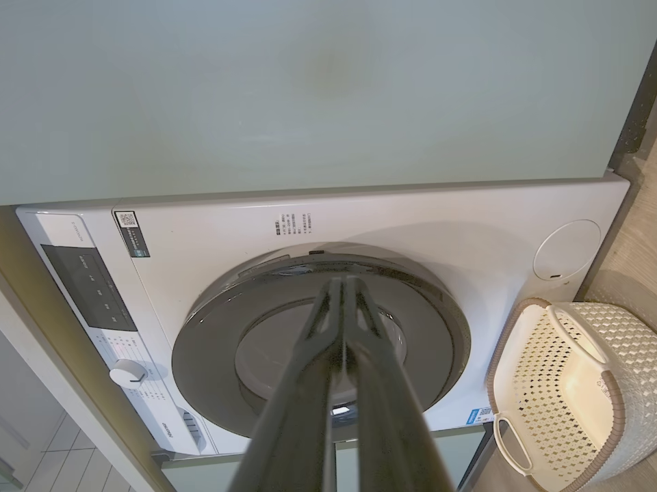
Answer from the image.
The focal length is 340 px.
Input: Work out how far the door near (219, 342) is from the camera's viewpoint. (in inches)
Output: 18.9 inches
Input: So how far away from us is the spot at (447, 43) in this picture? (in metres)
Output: 0.330 metres
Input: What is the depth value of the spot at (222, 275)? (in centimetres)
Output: 45.7 centimetres
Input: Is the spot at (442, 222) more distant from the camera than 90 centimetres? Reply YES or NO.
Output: NO
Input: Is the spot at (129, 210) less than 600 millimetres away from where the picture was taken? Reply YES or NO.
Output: YES
